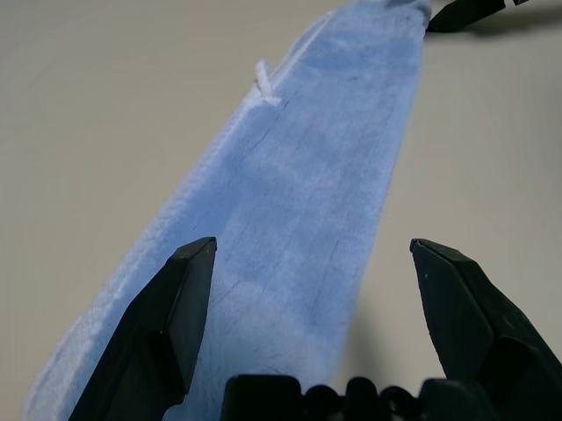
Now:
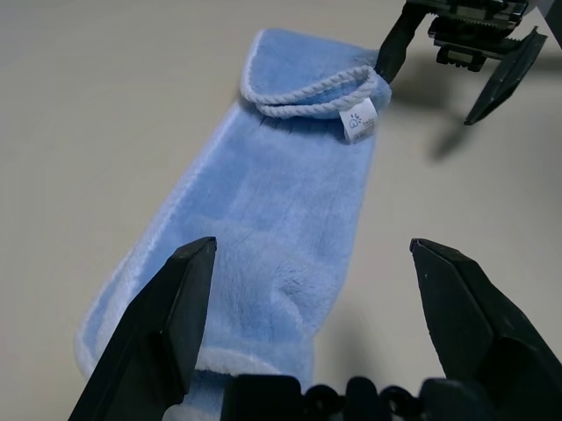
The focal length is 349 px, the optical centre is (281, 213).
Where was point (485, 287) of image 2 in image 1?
on the gripper
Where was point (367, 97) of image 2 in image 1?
moved
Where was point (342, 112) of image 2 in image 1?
moved
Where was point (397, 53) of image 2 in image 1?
moved
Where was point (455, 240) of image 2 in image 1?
hidden
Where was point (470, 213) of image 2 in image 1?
[509, 266]
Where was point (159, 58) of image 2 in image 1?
[163, 50]
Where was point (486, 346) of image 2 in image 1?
on the gripper
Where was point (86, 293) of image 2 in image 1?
[44, 340]
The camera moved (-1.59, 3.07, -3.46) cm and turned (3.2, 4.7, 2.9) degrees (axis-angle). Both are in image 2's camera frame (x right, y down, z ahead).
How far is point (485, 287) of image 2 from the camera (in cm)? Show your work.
In image 1: it moves with the camera, so can't triangulate
Estimated depth ≈ 8.5 cm
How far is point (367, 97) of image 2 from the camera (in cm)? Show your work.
In image 1: it moved, so can't triangulate
Estimated depth ≈ 23.0 cm
